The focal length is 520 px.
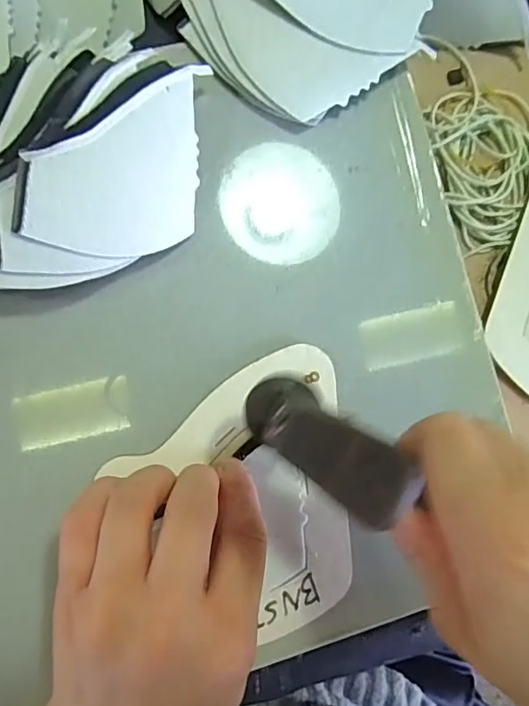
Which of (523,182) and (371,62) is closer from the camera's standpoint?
(371,62)

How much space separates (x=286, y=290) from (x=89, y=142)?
10.7cm

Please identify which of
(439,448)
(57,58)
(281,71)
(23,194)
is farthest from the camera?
(281,71)

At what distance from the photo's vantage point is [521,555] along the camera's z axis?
0.480 ft

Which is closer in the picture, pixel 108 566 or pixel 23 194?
pixel 108 566

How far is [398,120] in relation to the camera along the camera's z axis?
0.271 meters

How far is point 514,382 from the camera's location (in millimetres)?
289

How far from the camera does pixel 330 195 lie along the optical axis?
0.860 feet

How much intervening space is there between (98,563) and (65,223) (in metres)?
0.134

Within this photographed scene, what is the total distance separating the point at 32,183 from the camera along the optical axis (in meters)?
0.204

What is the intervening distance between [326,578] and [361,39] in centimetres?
24.9

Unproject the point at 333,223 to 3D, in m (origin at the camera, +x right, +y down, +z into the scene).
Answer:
(0.032, -0.061, 0.261)

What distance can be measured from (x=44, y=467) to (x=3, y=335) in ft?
0.201

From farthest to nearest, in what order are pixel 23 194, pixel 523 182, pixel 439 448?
pixel 523 182, pixel 23 194, pixel 439 448

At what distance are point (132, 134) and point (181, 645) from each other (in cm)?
19.7

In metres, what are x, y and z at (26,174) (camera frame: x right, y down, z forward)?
(-0.095, -0.070, 0.204)

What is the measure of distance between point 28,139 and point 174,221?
6.7cm

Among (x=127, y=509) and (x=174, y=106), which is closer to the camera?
(x=127, y=509)

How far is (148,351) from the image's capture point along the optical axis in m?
0.239

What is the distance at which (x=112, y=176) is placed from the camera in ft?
0.712

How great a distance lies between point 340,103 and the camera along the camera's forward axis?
25.8 cm

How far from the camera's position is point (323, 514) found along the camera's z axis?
0.239 metres

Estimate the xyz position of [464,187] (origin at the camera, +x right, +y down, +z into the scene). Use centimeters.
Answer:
(10.3, -8.6, 29.3)
